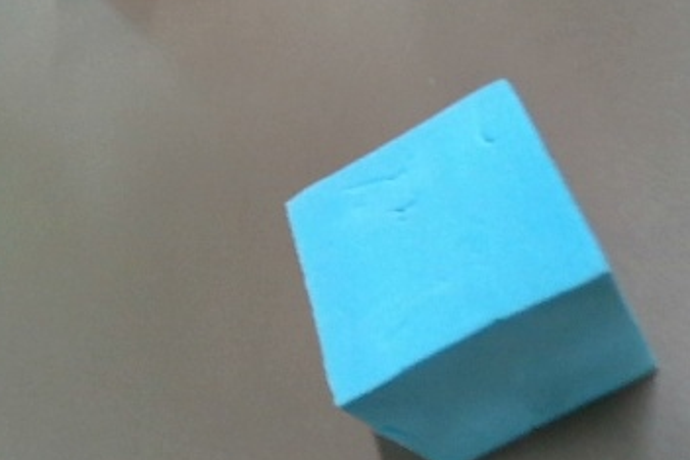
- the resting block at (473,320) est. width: 0.063 m
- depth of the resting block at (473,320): 0.156 m
